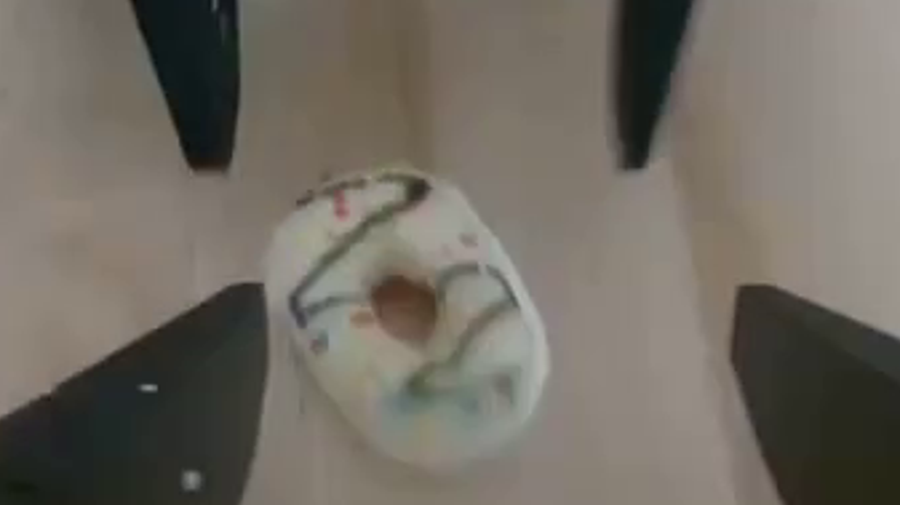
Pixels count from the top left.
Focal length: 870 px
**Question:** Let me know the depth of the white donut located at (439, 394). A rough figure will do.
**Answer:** The camera depth at the white donut located at (439, 394) is 14 cm.

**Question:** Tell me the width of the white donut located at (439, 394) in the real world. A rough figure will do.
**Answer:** From the image, the width of the white donut located at (439, 394) is estimated at 4 cm.

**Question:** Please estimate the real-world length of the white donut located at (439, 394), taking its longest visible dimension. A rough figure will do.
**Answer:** The estimate for the length of the white donut located at (439, 394) is 5 cm.

